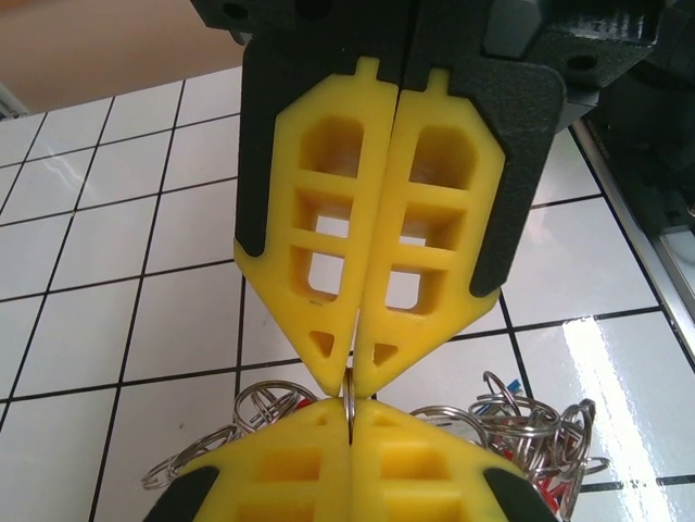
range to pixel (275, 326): 336 mm.
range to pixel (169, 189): 444 mm.
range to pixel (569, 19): 87 mm.
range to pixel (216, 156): 457 mm.
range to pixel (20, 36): 571 mm.
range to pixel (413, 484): 61 mm.
